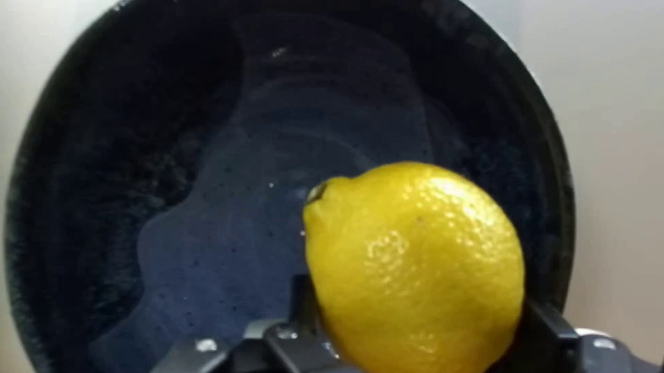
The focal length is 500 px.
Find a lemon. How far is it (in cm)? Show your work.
Location: (413, 248)
Opposite edges: (319, 302), (521, 251)
Size in the image = sqrt((521 - 319)^2 + (302 - 251)^2) = 208 px
Actual size ≈ 6.1 cm
Distance from the camera = focal length * actual size / size in the image = 500 * 6.1 / 208 = 14.7 cm
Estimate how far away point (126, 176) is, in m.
0.20
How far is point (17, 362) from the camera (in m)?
0.27
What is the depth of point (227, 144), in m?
0.21
